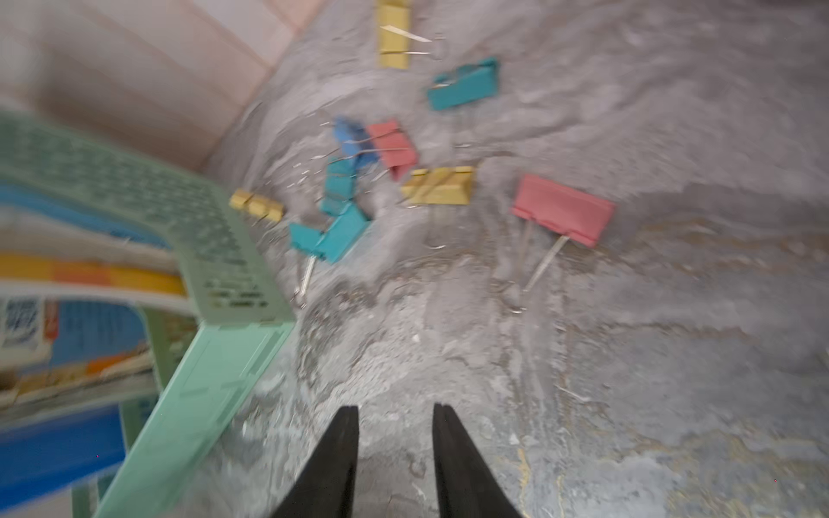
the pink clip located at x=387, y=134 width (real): 0.028 m
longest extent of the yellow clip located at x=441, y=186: 0.057 m
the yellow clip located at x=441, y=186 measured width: 0.028 m
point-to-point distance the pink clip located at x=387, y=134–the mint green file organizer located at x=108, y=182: 0.268 m
